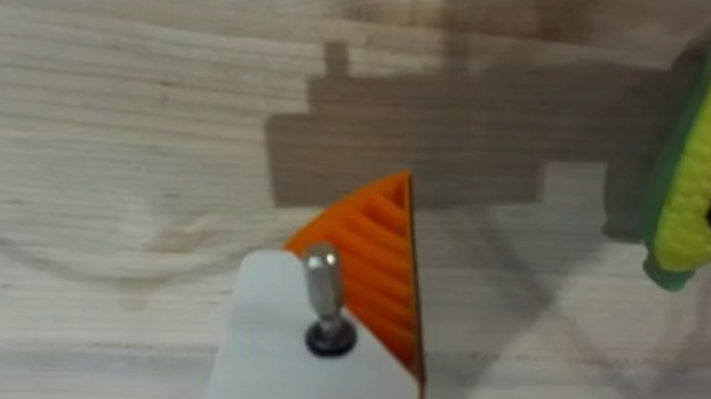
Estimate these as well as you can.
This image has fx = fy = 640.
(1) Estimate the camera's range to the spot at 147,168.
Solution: 22.2 centimetres
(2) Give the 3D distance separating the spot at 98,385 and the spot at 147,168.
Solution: 10.2 centimetres
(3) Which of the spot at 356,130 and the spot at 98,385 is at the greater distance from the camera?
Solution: the spot at 98,385
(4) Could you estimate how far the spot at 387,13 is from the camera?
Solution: 19.8 centimetres
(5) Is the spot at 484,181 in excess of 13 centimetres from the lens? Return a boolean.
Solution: true
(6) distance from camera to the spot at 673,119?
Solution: 21.4 centimetres
